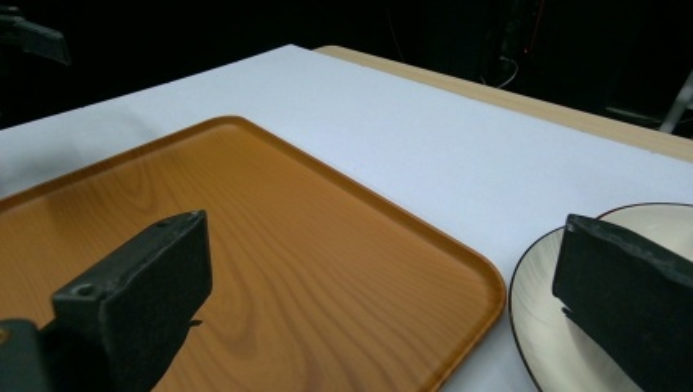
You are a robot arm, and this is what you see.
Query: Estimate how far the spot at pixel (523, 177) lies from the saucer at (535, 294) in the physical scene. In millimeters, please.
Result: About 156 mm apart.
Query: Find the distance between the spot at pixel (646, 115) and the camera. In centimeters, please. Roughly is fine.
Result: Depth: 161 cm.
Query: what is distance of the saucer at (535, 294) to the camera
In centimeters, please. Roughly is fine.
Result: It's 20 cm away.
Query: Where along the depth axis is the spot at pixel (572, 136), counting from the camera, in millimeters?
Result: Around 374 mm.
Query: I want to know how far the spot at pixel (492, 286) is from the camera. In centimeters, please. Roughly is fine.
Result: That's 23 cm.
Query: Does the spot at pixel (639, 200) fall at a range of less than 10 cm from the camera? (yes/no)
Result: No.
